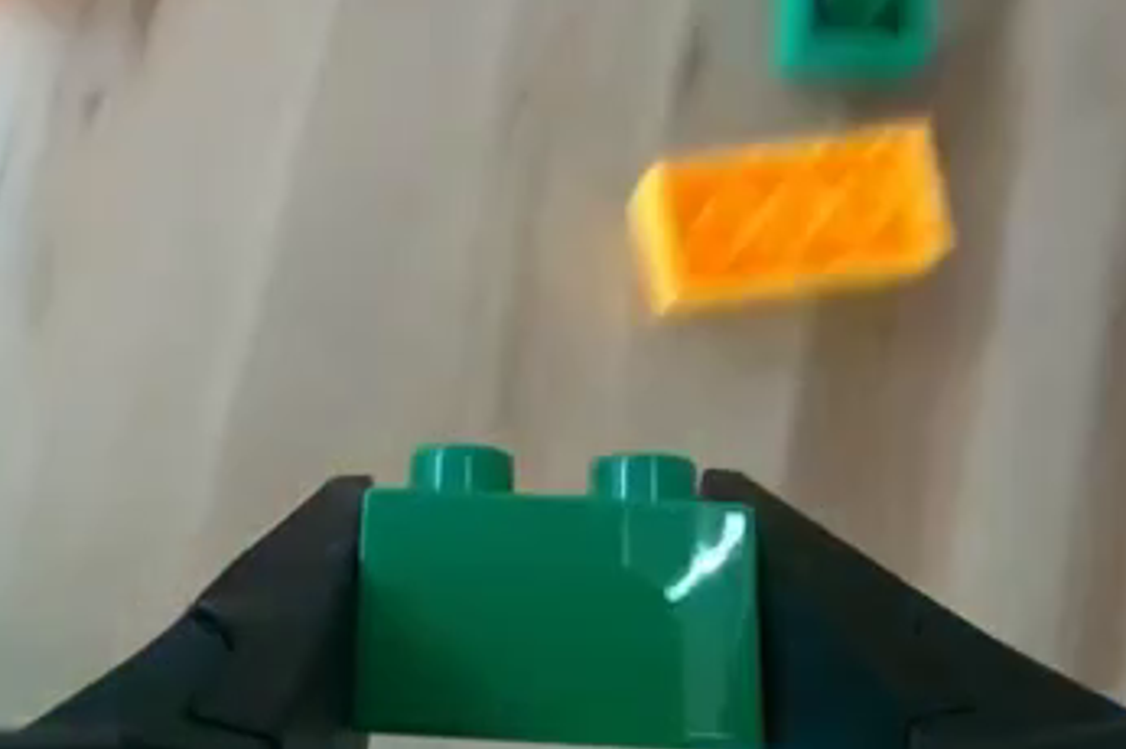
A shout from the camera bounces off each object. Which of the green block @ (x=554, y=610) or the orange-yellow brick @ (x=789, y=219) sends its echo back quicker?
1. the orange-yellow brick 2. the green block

2

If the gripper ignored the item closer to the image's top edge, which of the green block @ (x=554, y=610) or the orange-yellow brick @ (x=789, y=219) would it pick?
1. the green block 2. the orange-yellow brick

1

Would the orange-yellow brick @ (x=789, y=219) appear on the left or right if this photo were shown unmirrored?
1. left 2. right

2

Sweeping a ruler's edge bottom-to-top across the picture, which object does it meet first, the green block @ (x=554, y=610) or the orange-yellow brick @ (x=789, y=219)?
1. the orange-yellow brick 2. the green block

2

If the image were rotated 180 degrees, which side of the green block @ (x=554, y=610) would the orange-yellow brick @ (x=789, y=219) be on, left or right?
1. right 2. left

2

